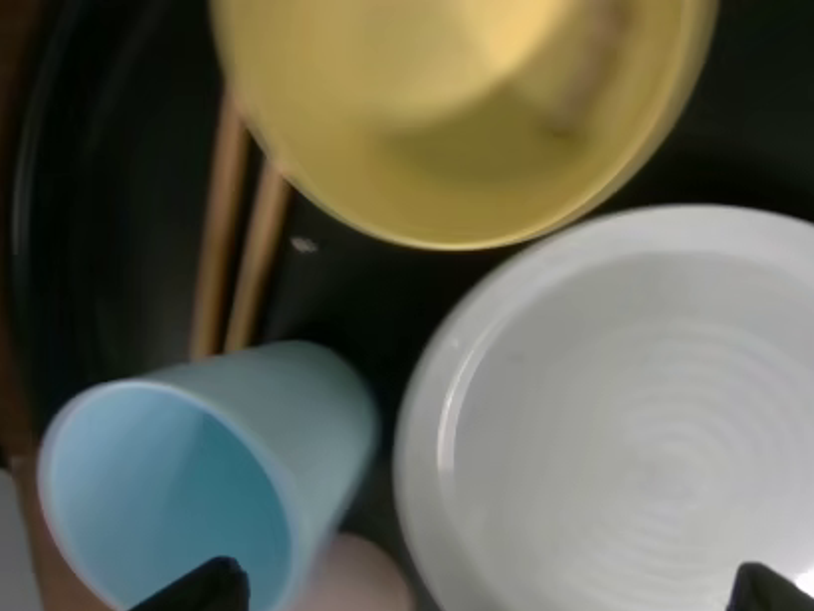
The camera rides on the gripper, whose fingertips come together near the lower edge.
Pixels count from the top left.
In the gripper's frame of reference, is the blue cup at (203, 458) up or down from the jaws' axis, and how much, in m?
You'd move 0.053 m down.

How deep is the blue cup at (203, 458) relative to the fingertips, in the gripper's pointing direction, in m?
Estimated 0.115 m.

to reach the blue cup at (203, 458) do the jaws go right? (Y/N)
N

